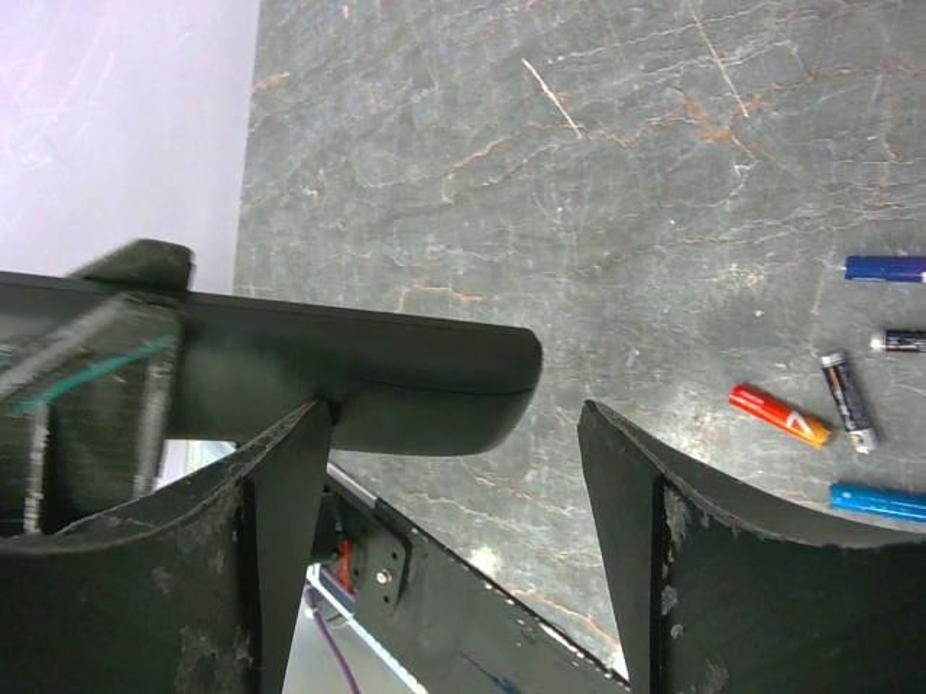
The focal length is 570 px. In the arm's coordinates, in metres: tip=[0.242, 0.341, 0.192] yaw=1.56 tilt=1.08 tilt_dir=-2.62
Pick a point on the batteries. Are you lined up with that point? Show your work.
Batteries: at (779, 415)
Spot straight below the gripper: (492, 410)
Error right in the picture ≈ 0.037 m
Error up in the picture ≈ -0.015 m
Picture right, in the arm's axes = (cos(yaw), sin(yaw)) = (cos(1.56), sin(1.56)) = (0.011, 1.000)
Picture up, in the arm's axes = (-sin(yaw), cos(yaw)) = (-1.000, 0.011)
Move = error right × picture right + error up × picture up = 0.037 × (0.011, 1.000) + (-0.015) × (-1.000, 0.011) = (0.015, 0.037) m
Target = tip + move = (0.242, 0.341) + (0.015, 0.037) = (0.257, 0.378) m
Distance to move = √(0.015² + 0.037²) = 0.040 m
Lined up (within 0.02 m)? 0.040 ≥ 0.02, so no
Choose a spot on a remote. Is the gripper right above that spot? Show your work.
Remote: at (362, 362)
Spot straight below the gripper: (492, 410)
Error right in the picture ≈ -0.015 m
Error up in the picture ≈ 0.015 m
Picture right, in the arm's axes = (cos(yaw), sin(yaw)) = (cos(1.56), sin(1.56)) = (0.011, 1.000)
Picture up, in the arm's axes = (-sin(yaw), cos(yaw)) = (-1.000, 0.011)
Move = error right × picture right + error up × picture up = -0.015 × (0.011, 1.000) + 0.015 × (-1.000, 0.011) = (-0.015, -0.015) m
Target = tip + move = (0.242, 0.341) + (-0.015, -0.015) = (0.227, 0.326) m
Distance to move = √((-0.015)² + (-0.015)²) = 0.021 m
Lined up (within 0.02 m)? 0.021 ≥ 0.02, so no
